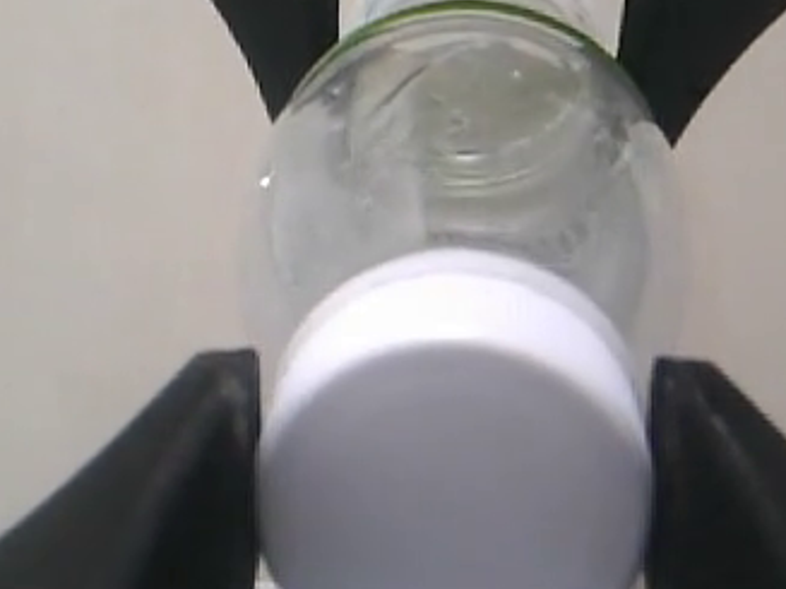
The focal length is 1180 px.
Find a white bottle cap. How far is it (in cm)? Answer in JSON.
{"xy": [453, 453], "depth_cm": 10.5}
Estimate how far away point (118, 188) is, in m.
0.37
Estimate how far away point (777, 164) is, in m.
0.34
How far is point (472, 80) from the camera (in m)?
0.17
